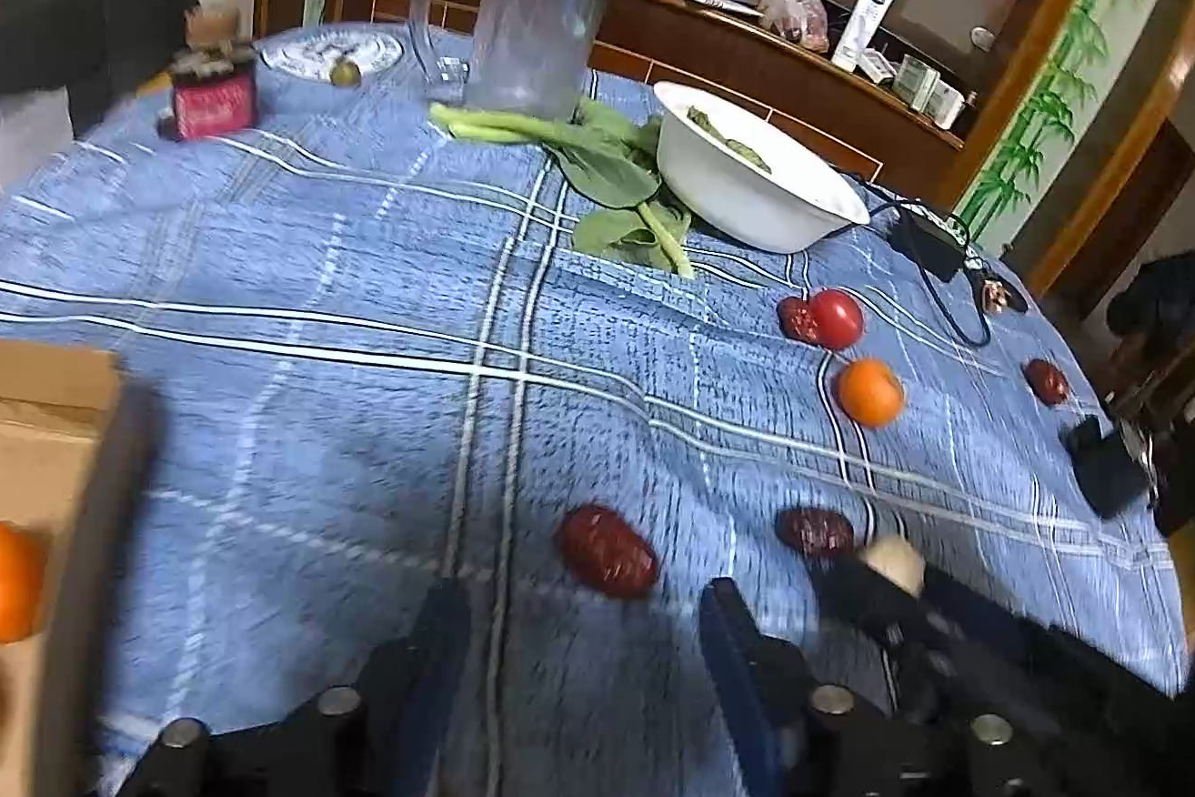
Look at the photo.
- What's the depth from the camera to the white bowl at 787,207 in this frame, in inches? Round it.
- It's roughly 11 inches from the lens.
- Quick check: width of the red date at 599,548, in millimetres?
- Approximately 20 millimetres.
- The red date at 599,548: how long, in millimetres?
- Looks like 31 millimetres.
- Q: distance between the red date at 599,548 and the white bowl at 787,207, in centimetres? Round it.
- 22 centimetres
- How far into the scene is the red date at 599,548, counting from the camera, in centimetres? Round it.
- 15 centimetres or so.
